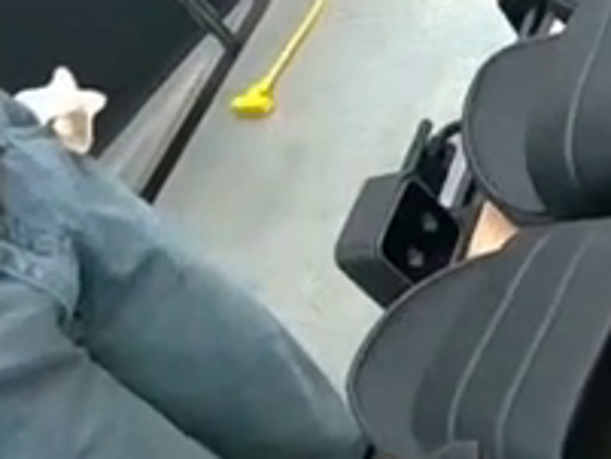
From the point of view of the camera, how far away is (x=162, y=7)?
7.967ft

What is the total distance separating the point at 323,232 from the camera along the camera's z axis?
1.914 metres

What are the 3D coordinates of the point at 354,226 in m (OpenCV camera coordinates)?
(0.022, -0.001, 0.433)

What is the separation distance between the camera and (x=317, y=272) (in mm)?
1863

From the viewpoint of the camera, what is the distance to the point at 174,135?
2406mm

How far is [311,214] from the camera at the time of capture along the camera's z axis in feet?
6.450

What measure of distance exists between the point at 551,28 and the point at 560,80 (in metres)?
0.127

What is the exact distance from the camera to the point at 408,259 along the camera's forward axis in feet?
1.411

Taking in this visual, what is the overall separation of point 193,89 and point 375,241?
2.072m

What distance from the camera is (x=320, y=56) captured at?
2260 mm

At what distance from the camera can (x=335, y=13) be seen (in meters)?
2.330

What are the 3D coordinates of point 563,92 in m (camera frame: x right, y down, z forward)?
(0.103, -0.055, 0.391)

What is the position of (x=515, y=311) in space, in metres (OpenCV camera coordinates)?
(0.074, 0.029, 0.346)

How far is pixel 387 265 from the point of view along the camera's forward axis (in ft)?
1.383

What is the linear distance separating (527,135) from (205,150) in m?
1.947
